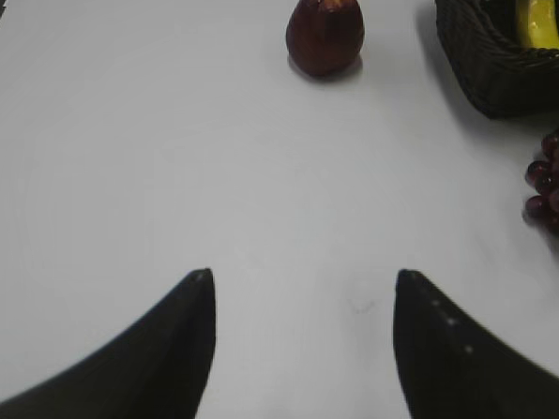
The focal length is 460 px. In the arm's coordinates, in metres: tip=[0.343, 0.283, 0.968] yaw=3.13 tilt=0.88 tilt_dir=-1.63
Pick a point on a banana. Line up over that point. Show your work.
Banana: pixel (538, 7)
Going straight down, the gripper lands at: (279, 390)
Error right in the image ≈ 0.221 m
Error up in the image ≈ 0.313 m
Image right, in the arm's axes = (cos(yaw), sin(yaw)) = (cos(3.13), sin(3.13)) = (-1.000, 0.012)
Image up, in the arm's axes = (-sin(yaw), cos(yaw)) = (-0.012, -1.000)
Move = error right * image right + error up * image up = 0.221 * (-1.000, 0.012) + 0.313 * (-0.012, -1.000) = (-0.225, -0.310) m
Target = tip + move = (0.343, 0.283) + (-0.225, -0.310) = (0.118, -0.027) m
Distance to move = sqrt((-0.225)^2 + (-0.310)^2) = 0.383 m
Lined up before the move (within 0.02 m)? 0.383 >= 0.02, so no
